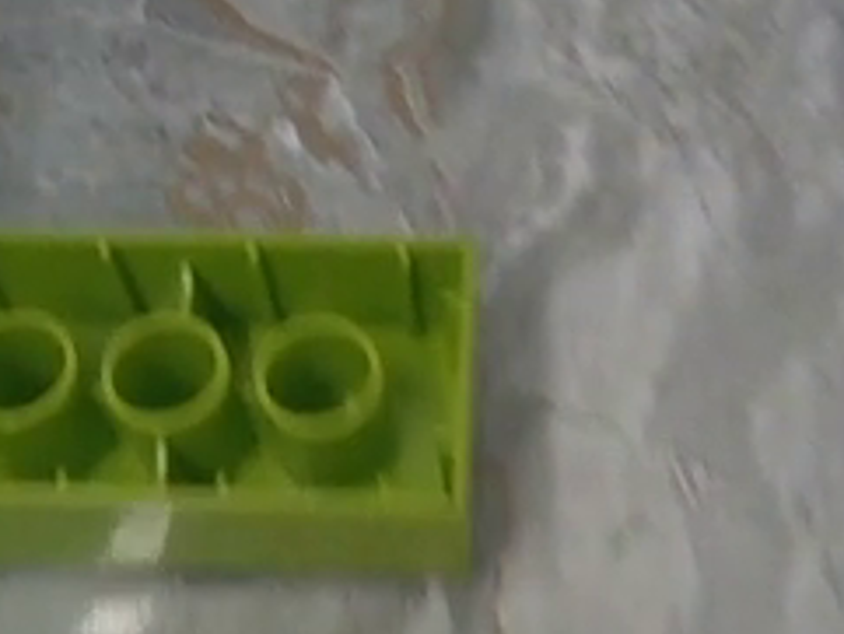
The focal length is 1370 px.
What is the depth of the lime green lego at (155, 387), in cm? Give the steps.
True size ≈ 3.5 cm
Endpoints: (152, 567), (158, 237)
Apparent size = √((158 - 152)² + (567 - 237)²) = 330 px
Distance from the camera = focal length × true size / apparent size = 1370 × 3.5 / 330 = 14.5 cm
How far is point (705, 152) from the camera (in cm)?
17.5
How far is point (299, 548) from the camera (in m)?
0.146
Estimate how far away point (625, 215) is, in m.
0.172
